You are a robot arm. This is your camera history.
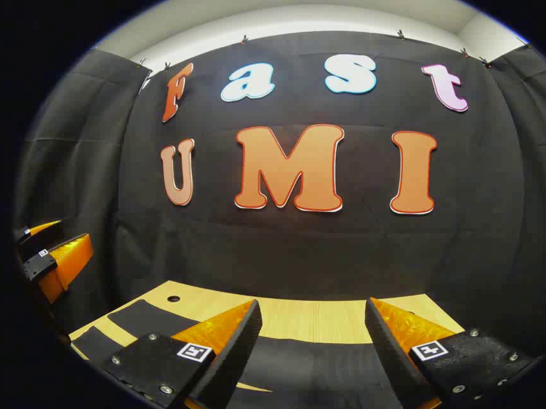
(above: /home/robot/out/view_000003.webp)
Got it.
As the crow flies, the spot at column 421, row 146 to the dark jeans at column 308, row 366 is 848 mm.
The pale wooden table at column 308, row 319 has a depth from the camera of 562 mm.
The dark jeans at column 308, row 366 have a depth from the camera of 327 mm.
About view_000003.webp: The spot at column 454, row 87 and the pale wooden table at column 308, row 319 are 1203 mm apart.
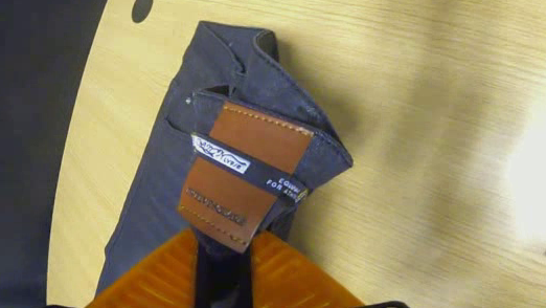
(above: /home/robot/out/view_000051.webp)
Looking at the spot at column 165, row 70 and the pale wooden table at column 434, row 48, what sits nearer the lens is the pale wooden table at column 434, row 48.
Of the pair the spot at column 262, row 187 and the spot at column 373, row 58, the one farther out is the spot at column 373, row 58.
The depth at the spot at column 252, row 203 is 137 mm.
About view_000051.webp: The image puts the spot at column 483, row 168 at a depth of 223 mm.
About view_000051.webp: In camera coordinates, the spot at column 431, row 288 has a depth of 241 mm.
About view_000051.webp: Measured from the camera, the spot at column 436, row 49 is 239 mm away.
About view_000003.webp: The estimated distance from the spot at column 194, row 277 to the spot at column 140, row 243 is 303 mm.
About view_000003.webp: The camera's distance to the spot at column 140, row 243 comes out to 760 mm.
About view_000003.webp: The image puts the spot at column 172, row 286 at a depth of 820 mm.
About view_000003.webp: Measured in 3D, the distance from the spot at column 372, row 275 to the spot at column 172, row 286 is 897 mm.
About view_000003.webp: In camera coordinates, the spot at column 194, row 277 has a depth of 819 mm.
